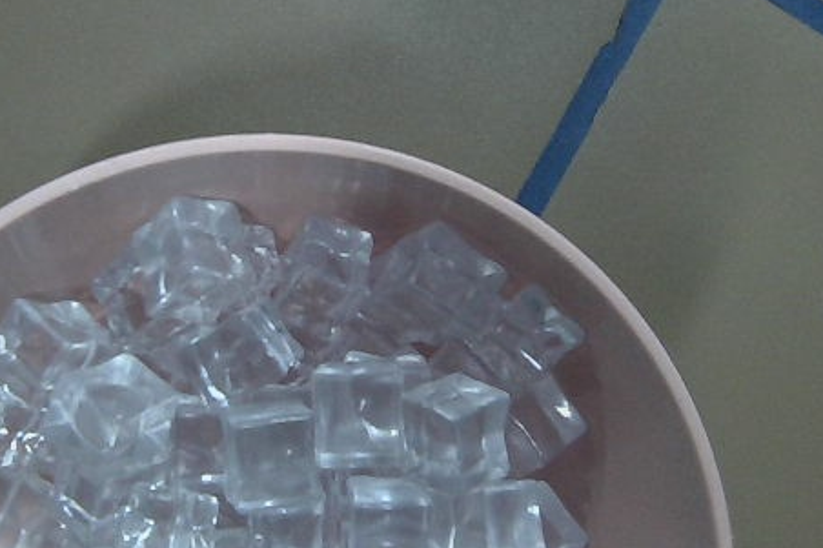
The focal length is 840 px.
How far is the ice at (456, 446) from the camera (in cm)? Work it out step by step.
Actual span: about 2.9 cm
Endpoints: (455, 374), (458, 490)
Span in the image = sqrt((458 - 455)^2 + (490 - 374)^2) = 116 px
Distance = focal length * actual span / span in the image = 840 * 2.9 / 116 = 21.0 cm
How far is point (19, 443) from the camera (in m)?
0.21
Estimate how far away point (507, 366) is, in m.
0.21
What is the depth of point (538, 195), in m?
0.28
